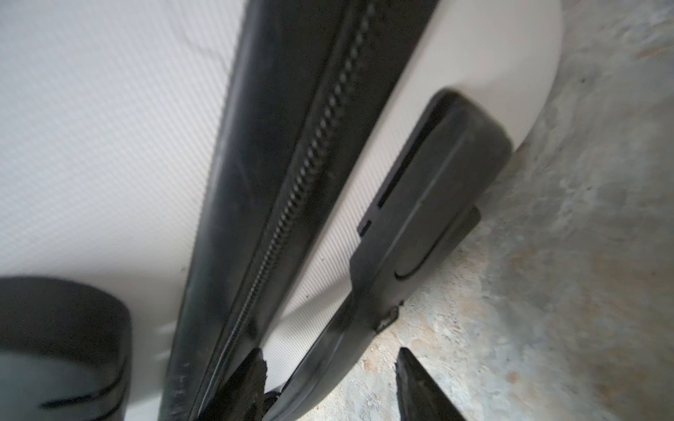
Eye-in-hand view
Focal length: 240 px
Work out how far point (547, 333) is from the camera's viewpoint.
Maybe 9.2 cm.
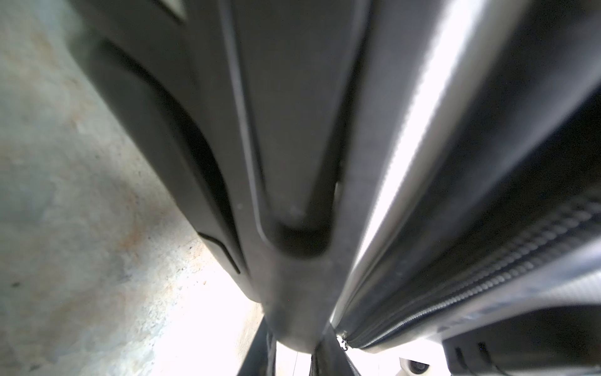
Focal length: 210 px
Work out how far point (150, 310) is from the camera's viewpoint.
Maybe 9.3 cm.
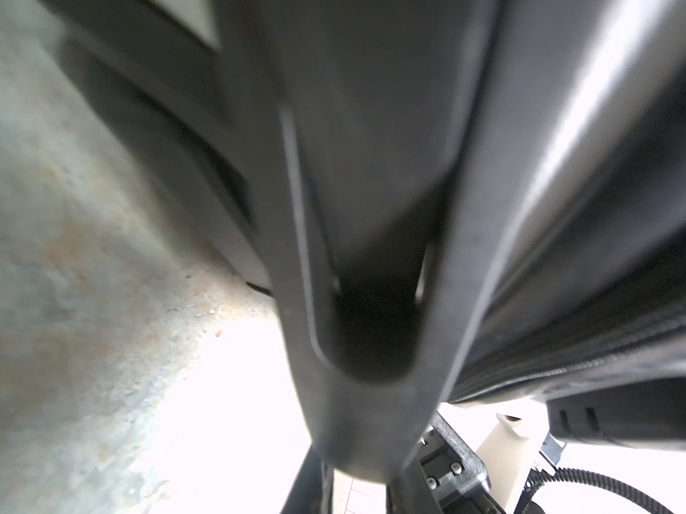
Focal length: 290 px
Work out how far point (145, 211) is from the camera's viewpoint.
Maybe 7.9 cm.
